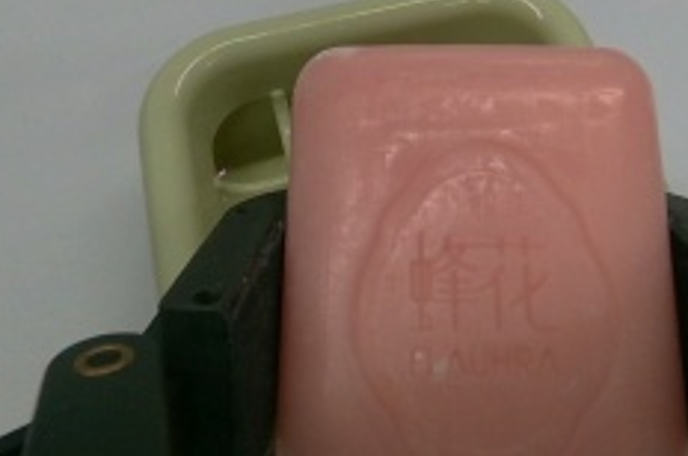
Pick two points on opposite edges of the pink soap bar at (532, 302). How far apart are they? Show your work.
True span ≈ 4.8 cm
Opposite edges: (286, 302), (671, 302)
Apparent span = 671 - 286 = 385 px
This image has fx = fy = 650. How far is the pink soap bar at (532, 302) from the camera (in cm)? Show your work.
Distance = focal length · true span / apparent span = 650 · 4.8 / 385 = 8.1 cm
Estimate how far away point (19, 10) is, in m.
0.163
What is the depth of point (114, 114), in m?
0.150
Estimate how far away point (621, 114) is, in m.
0.084
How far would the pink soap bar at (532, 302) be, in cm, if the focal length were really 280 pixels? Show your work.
Distance = focal length · true span / apparent span = 280 · 4.8 / 385 = 3.5 cm
